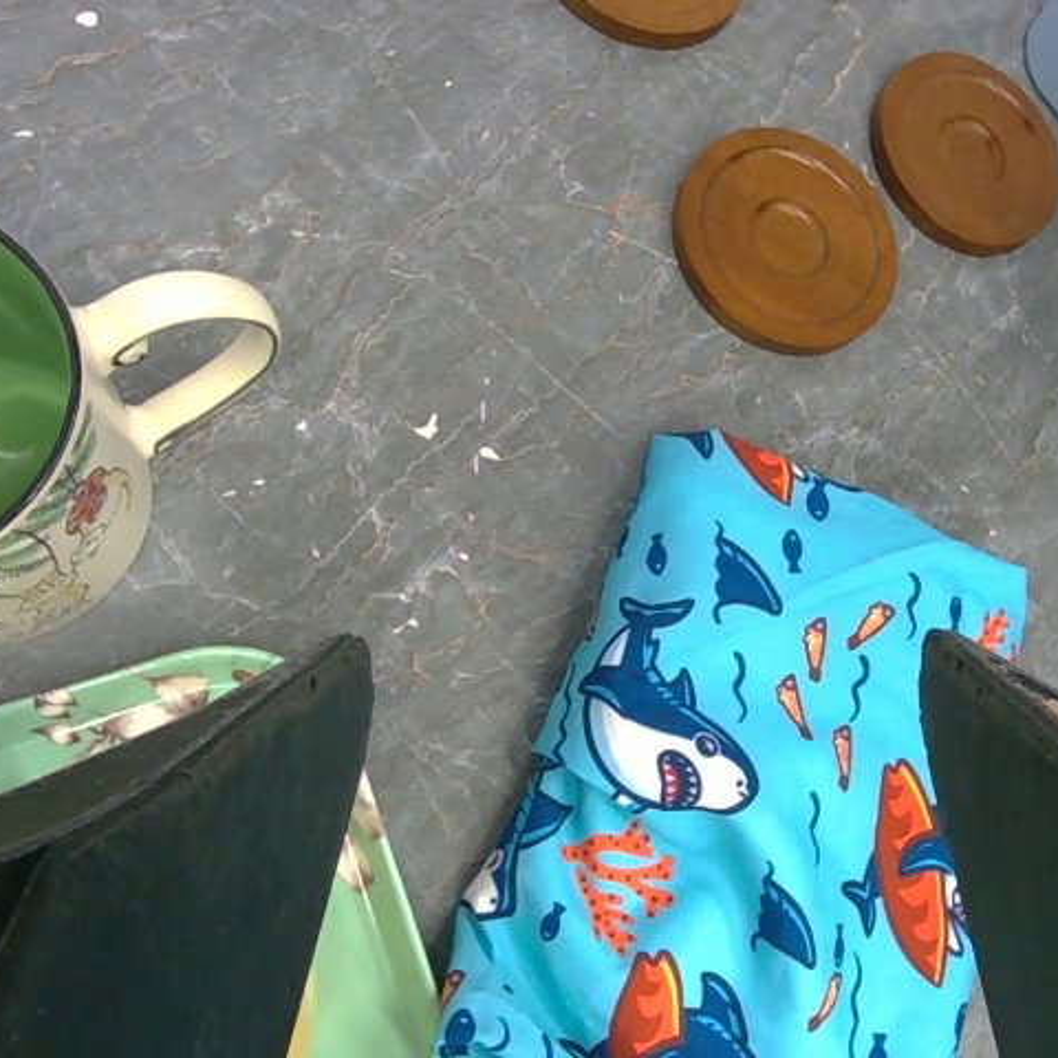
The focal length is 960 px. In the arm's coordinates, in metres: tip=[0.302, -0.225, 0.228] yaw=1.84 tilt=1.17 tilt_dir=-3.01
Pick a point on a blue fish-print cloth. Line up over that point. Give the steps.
Blue fish-print cloth: pixel (710, 913)
Spot straight below the gripper: (465, 734)
Gap right in the image ≈ 0.084 m
Gap up in the image ≈ -0.061 m
Image right, in the arm's axes = (cos(yaw), sin(yaw)) = (cos(1.84), sin(1.84)) = (-0.266, 0.964)
Image up, in the arm's axes = (-sin(yaw), cos(yaw)) = (-0.964, -0.266)
Move = gap right × image right + gap up × image up = 0.084 × (-0.266, 0.964) + (-0.061) × (-0.964, -0.266) = (0.036, 0.097) m
Target = tip + move = (0.302, -0.225) + (0.036, 0.097) = (0.338, -0.128) m
Length of the move = √(0.036² + 0.097²) = 0.103 m
Lined up already (within 0.02 m)? 0.103 ≥ 0.02, so no
